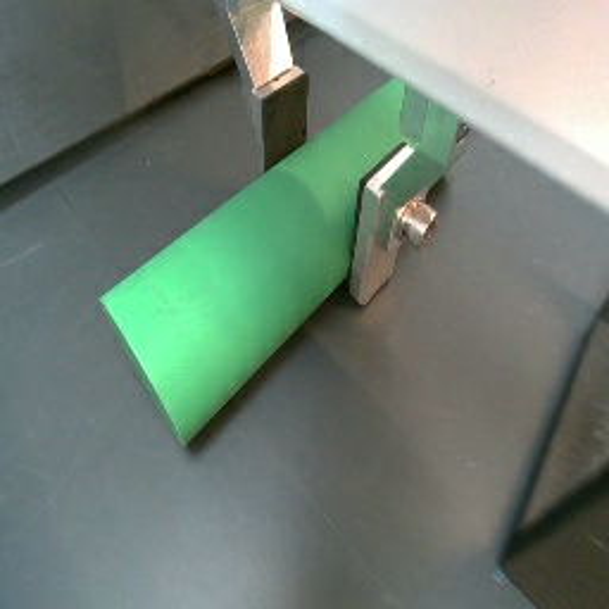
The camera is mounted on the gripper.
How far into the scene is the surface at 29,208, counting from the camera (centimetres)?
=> 16.6 cm
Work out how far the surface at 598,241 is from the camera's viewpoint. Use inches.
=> 6.1 in
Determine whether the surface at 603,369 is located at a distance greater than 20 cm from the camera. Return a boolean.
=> false
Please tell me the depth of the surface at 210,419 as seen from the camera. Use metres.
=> 0.117 m
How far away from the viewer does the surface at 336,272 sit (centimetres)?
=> 14.0 cm
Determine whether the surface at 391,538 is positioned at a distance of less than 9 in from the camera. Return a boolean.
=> true
